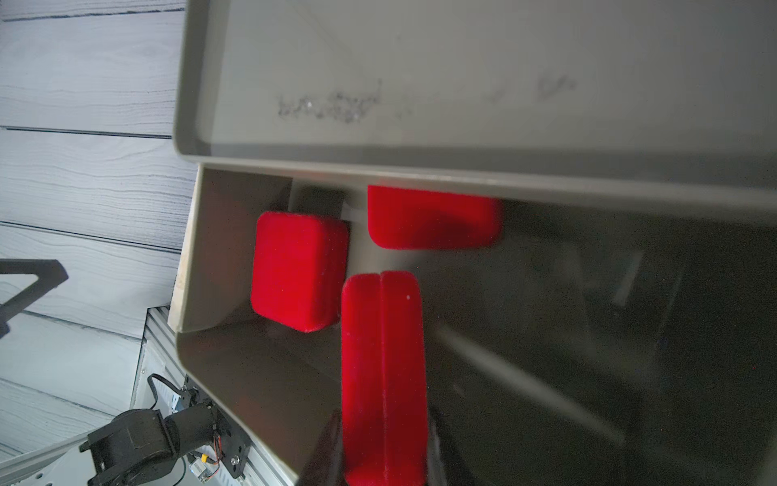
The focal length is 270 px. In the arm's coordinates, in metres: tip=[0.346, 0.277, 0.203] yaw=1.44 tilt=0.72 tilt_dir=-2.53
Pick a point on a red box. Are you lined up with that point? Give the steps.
Red box: pixel (383, 358)
Going straight down, the gripper lands at: (423, 381)
Gap right in the picture ≈ 0.012 m, after correcting for the viewing angle (in raw pixels, the point is left of the landing spot)
Gap up in the picture ≈ 0.026 m
Picture right, in the arm's axes = (cos(yaw), sin(yaw)) = (cos(1.44), sin(1.44)) = (0.130, 0.991)
Picture up, in the arm's axes = (-sin(yaw), cos(yaw)) = (-0.991, 0.130)
Move = gap right · picture right + gap up · picture up = 0.012 · (0.130, 0.991) + 0.026 · (-0.991, 0.130) = (-0.024, 0.015) m
New position = tip + move = (0.346, 0.277) + (-0.024, 0.015) = (0.322, 0.292) m
Length of the move = √((-0.024)² + 0.015²) = 0.028 m
Lined up (within 0.02 m)? 0.028 ≥ 0.02, so no
